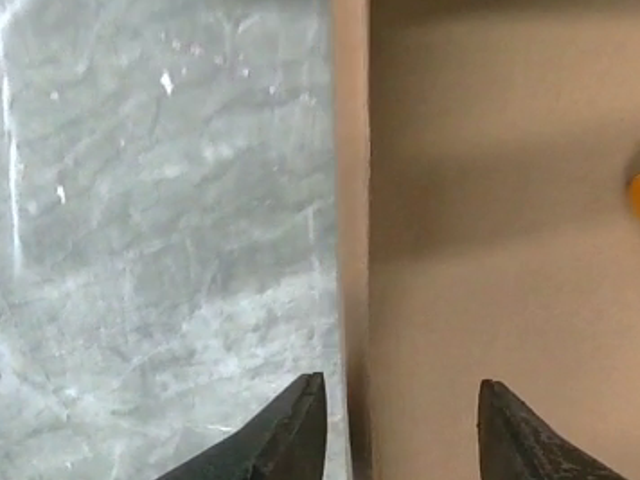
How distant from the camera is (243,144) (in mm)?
179

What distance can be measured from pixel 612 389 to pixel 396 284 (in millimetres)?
76

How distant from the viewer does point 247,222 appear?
0.186 meters

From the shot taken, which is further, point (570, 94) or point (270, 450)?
point (570, 94)

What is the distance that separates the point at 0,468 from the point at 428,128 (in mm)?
154

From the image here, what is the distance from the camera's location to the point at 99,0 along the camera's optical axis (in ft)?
0.552

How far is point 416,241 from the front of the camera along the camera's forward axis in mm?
186

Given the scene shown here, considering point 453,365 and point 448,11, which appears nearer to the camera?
point 448,11

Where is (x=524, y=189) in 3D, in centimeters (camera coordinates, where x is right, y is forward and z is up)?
(5.3, 18.1, 1.3)

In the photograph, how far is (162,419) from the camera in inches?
8.04

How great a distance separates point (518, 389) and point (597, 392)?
0.025 metres

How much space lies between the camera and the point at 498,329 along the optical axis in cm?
19.4

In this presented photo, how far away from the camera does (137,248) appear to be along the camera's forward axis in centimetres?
18.7

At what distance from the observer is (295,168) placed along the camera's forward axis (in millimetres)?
181

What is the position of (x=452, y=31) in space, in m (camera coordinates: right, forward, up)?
(0.032, 0.169, 0.049)

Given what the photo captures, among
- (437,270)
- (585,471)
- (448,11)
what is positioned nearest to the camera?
(585,471)

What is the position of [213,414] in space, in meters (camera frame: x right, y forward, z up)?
(-0.030, 0.204, -0.050)

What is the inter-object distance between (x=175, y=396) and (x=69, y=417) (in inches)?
1.19

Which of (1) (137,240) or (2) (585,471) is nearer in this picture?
(2) (585,471)

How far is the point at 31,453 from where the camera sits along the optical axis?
0.680 ft

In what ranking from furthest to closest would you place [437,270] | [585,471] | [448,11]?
[437,270], [448,11], [585,471]

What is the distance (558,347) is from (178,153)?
11.7 cm
